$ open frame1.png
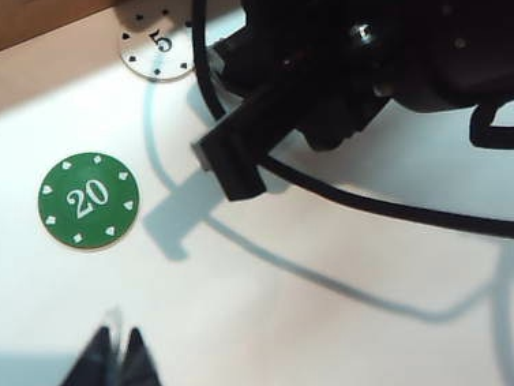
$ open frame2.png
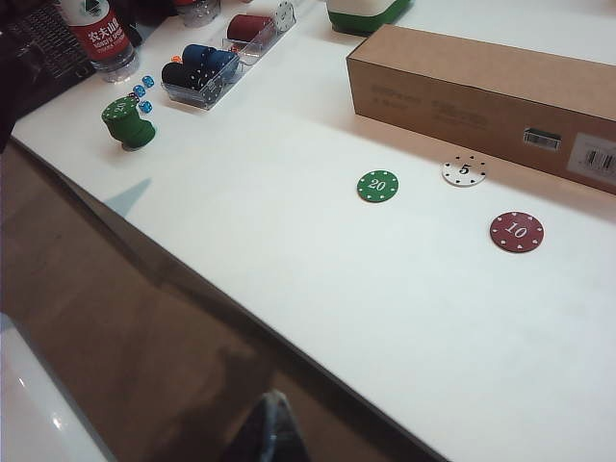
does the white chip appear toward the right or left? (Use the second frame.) Right
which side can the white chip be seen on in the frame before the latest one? Left
